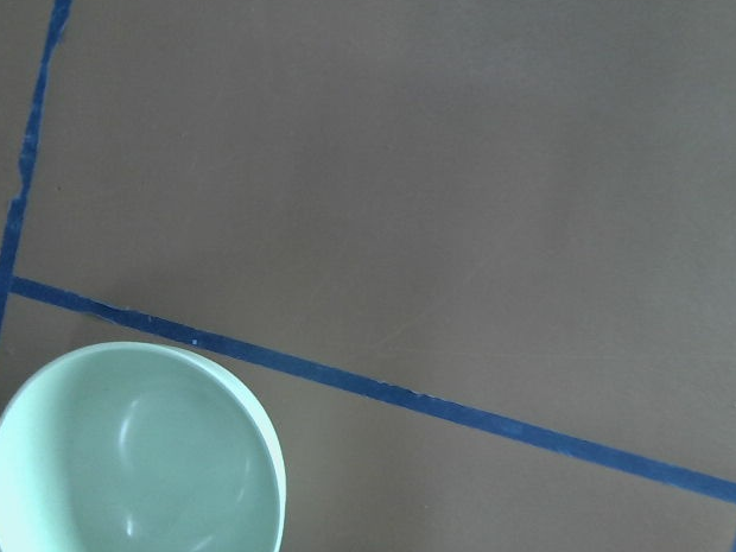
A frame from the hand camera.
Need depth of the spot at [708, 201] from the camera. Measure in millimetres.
I'd estimate 257 millimetres.
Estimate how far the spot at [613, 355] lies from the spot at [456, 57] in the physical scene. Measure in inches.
Estimated: 6.4 inches.
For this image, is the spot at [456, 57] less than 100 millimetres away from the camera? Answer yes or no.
no
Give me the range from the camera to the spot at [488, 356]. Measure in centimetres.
Approximately 27.2 centimetres.
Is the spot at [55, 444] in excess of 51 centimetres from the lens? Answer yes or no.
no
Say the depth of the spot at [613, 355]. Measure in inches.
10.5 inches or so.
